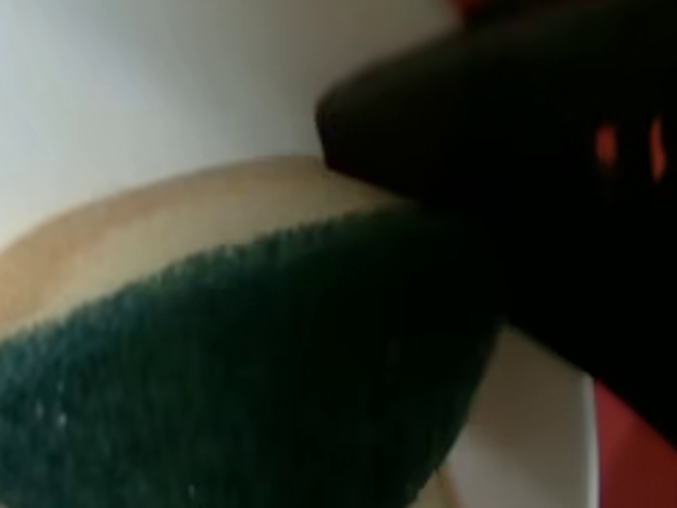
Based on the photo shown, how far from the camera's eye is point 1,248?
0.084 m

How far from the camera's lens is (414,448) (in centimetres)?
8.2

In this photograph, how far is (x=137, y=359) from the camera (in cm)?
7.4

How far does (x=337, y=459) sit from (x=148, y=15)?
0.045 m

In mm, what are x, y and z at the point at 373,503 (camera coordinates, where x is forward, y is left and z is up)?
(81, -3, -23)

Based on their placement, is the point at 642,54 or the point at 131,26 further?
the point at 131,26

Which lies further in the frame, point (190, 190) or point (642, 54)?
point (190, 190)

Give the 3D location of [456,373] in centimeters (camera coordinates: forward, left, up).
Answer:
(8.2, -1.1, -1.1)

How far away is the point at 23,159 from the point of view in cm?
8.4

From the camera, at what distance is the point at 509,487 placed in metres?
0.109

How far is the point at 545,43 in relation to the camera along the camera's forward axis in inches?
2.53

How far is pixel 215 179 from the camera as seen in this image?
0.090 meters

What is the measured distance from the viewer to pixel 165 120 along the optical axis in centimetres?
8.9

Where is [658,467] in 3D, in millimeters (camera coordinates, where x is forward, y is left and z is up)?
(135, -48, -32)

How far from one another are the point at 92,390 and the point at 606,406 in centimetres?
8.0

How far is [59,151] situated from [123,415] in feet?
0.087

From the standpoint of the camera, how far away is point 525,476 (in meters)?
0.108

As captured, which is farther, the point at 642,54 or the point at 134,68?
the point at 134,68

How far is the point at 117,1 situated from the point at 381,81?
26 millimetres
